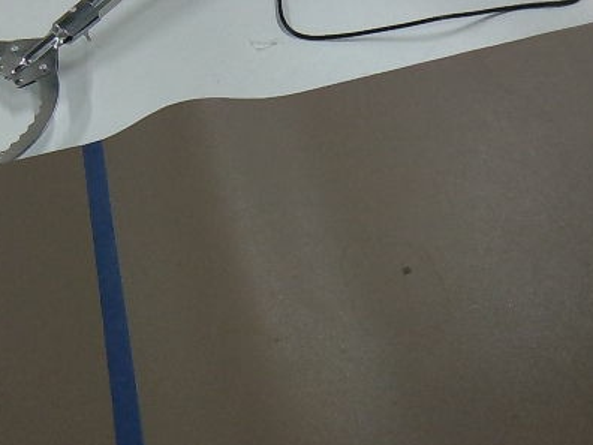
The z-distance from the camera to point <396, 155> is 33cm.
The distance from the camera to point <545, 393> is 25cm.
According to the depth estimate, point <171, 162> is 33cm from the camera.
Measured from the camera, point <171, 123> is 34cm away.
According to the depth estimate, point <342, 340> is 27cm from the camera.
